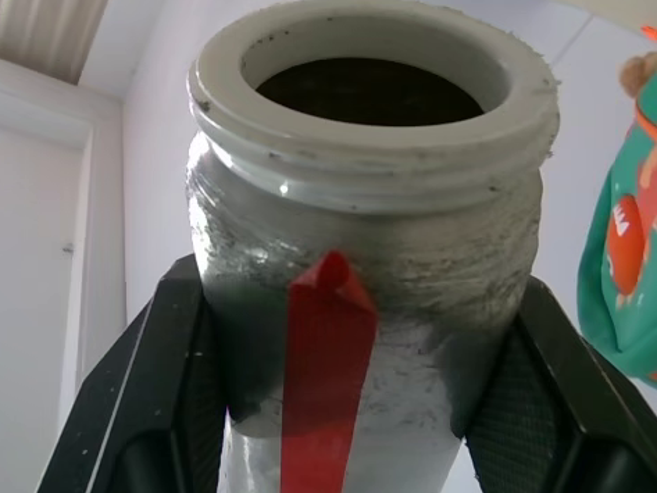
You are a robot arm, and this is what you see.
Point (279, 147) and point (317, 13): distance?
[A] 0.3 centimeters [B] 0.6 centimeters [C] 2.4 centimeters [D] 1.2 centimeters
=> C
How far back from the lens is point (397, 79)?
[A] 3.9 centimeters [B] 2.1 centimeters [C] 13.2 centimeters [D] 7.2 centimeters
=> D
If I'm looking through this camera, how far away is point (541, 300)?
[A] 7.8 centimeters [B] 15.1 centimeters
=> A
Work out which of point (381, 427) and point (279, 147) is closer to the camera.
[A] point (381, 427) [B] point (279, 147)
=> B
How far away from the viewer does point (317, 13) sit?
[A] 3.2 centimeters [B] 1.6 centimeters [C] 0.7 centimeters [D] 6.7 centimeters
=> D
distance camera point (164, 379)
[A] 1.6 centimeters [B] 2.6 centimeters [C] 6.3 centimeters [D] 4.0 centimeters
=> C
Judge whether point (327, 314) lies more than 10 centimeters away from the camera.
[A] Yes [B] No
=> B
